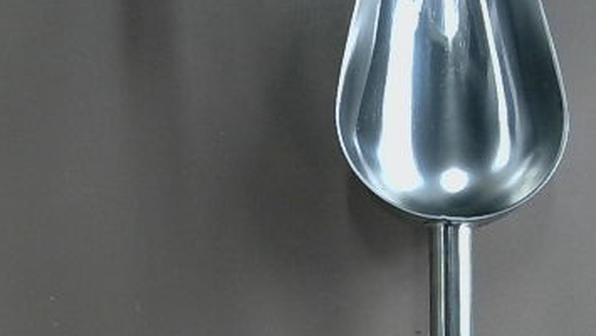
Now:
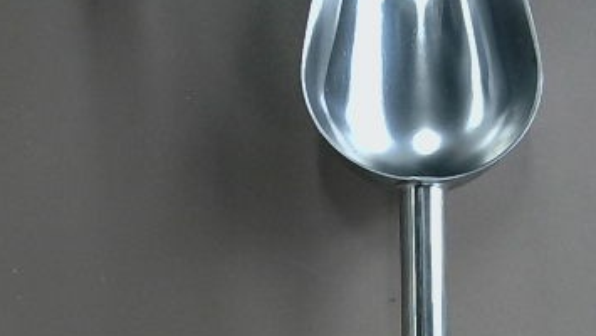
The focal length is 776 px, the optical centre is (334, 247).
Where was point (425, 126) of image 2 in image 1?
[453, 165]
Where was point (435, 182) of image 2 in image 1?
[463, 221]
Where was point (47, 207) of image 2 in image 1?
[84, 236]
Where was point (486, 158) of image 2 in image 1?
[512, 198]
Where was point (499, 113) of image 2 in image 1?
[525, 154]
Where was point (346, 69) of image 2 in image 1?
[378, 109]
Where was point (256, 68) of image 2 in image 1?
[288, 104]
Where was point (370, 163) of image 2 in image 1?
[400, 202]
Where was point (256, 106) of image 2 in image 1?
[288, 142]
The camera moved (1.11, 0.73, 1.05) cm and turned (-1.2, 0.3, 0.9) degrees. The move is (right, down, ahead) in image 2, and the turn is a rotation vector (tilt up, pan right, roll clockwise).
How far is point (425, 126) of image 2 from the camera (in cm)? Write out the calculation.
Same point in image 1: (453, 165)
Lens distortion: small
With the camera's turn undone = (453, 165) rotated by (1.2, -0.3, -0.9) degrees = (448, 147)
Shift in x = 448 - 425 = 23 px
Pixels from centre = 448 - 334 = 114 px
Depth = (focal length * move right - pixels from centre * move ahead) / shift = (776 * 1.11 - 114 * 1.05) / 23 = (861.36 - 119.7) / 23 = 741.66 / 23 = 32.2 cm
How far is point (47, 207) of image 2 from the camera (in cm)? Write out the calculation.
Same point in image 1: (84, 236)
Lens distortion: small
With the camera's turn undone = (84, 236) rotated by (1.2, -0.3, -0.9) degrees = (79, 224)
Shift in x = 79 - 47 = 32 px
Pixels from centre = 79 - 334 = -255 px
Depth = (focal length * move right - pixels from centre * move ahead) / shift = (776 * 1.11 - (-255) * 1.05) / 32 = (861.36 - (-267.75)) / 32 = 1129.11 / 32 = 35.3 cm
